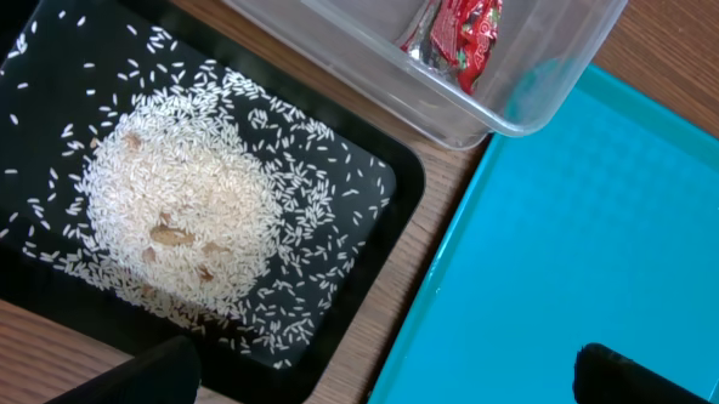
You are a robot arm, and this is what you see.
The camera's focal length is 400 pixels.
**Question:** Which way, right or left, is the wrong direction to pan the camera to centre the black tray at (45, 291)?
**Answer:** right

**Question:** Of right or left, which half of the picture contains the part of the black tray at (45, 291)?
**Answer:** left

